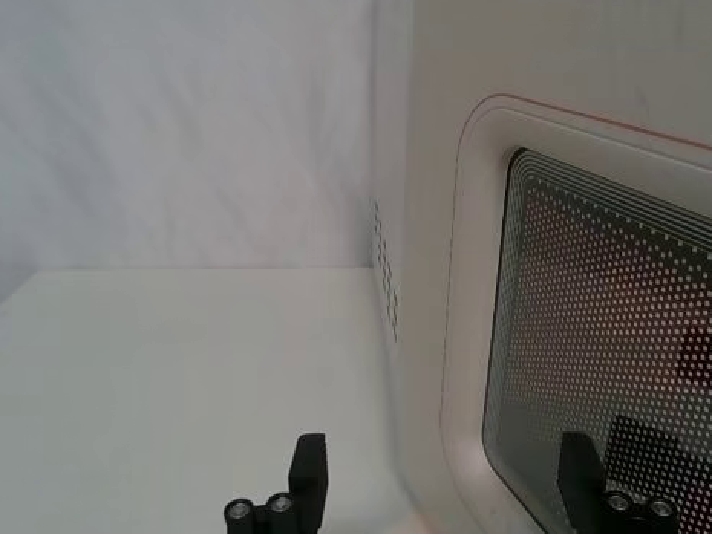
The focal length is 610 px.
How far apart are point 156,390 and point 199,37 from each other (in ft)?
0.896

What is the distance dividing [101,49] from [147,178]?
10.8cm

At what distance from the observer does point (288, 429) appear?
0.366m

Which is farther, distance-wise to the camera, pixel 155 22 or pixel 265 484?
pixel 155 22

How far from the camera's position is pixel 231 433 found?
36.1 cm

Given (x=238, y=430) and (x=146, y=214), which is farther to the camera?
(x=146, y=214)

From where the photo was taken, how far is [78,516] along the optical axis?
308 millimetres

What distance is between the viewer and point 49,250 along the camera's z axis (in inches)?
21.97

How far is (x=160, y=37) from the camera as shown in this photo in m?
0.482

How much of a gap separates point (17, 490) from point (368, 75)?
0.369 meters

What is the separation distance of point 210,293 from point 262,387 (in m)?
0.145

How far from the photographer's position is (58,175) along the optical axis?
0.530 m

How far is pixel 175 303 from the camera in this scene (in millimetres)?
503

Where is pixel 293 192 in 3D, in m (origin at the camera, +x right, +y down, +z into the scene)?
(-0.055, -0.067, 0.544)

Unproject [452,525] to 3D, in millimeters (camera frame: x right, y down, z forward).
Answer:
(43, 116, 272)

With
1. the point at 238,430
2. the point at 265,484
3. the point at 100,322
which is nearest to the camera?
the point at 265,484

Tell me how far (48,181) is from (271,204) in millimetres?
186

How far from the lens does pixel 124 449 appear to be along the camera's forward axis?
0.350 metres

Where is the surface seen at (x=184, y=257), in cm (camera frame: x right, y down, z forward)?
(-15.4, -0.9, 56.5)

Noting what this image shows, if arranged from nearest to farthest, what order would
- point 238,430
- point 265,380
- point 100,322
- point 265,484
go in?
point 265,484 → point 238,430 → point 265,380 → point 100,322

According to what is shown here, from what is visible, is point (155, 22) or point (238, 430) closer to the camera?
point (238, 430)

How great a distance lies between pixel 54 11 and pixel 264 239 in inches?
9.48

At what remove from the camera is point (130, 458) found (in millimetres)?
343
